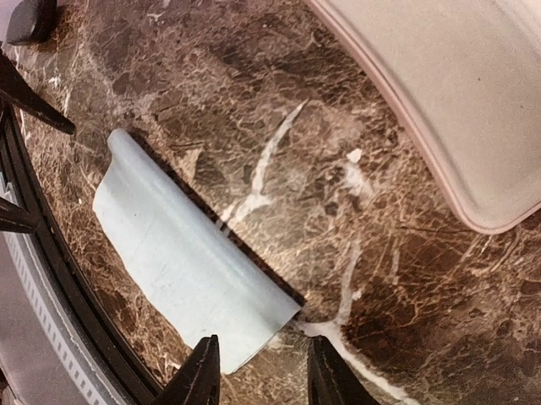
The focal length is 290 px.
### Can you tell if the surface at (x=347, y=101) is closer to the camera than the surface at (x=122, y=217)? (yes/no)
yes

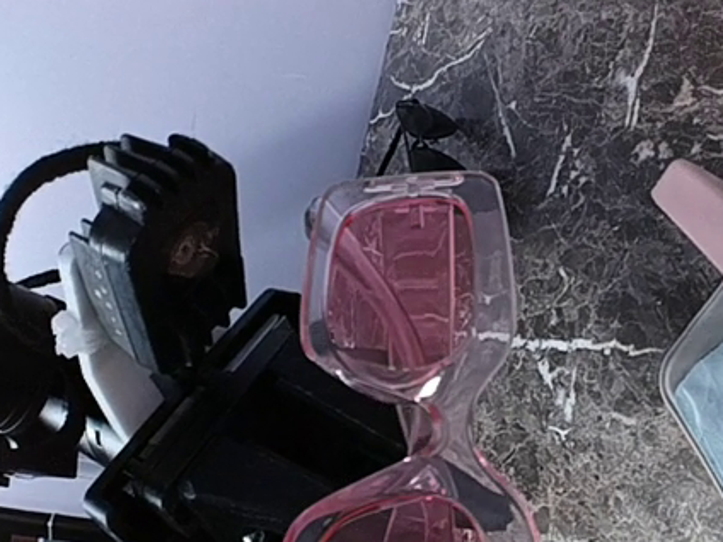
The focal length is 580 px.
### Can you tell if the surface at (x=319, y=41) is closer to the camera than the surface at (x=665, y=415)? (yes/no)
no

